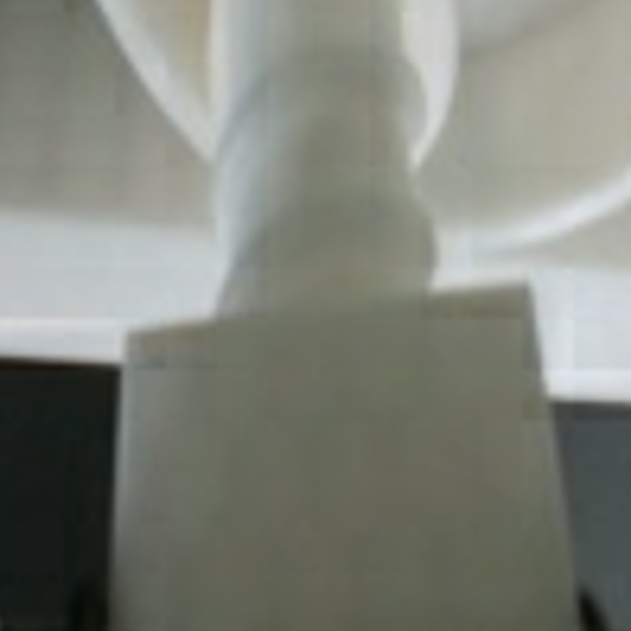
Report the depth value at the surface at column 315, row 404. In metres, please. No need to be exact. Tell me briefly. Depth: 0.08m.
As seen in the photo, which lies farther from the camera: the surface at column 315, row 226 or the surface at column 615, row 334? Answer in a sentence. The farther one is the surface at column 615, row 334.
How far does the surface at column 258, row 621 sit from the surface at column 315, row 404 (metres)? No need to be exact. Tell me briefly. Just about 0.01m.
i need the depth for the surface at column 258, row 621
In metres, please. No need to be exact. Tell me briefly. About 0.07m from the camera.
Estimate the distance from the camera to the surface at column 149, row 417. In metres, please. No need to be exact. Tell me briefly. 0.08m or so.
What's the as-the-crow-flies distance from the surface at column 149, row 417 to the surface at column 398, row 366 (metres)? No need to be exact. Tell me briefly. Best guess: 0.02m.
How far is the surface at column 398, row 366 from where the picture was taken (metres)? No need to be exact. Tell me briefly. Roughly 0.08m.
